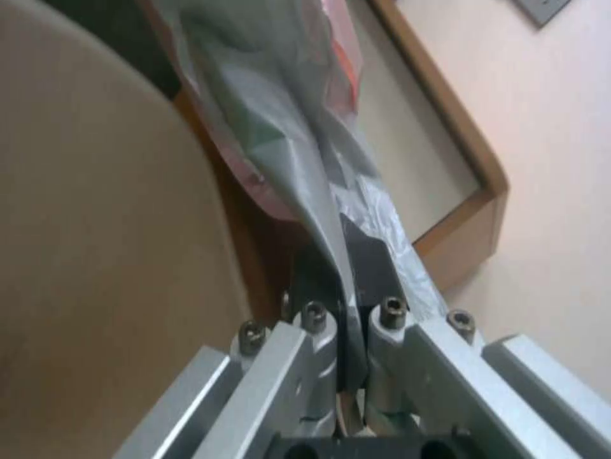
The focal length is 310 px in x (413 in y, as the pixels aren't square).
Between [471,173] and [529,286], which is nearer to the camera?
[471,173]

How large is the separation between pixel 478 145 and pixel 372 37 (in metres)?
0.163

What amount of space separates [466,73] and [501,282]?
0.312 m

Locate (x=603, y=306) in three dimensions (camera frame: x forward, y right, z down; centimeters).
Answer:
(46.5, 45.5, 8.9)

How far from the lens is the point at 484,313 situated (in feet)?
1.772

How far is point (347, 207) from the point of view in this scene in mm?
134

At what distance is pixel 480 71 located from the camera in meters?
0.597

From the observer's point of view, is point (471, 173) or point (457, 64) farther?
point (457, 64)

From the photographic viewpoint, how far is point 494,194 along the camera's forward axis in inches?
10.71

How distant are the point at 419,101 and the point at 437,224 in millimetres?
101

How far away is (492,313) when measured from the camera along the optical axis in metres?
0.535

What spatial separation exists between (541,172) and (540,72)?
14.0cm

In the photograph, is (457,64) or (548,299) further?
(457,64)

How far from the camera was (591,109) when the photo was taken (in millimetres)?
503

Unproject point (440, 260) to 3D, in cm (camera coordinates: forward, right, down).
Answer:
(34.8, 15.2, 2.7)

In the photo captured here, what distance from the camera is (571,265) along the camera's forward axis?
0.489 m

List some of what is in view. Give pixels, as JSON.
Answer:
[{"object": "bag", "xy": [286, 134]}]

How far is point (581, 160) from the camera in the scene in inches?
19.70
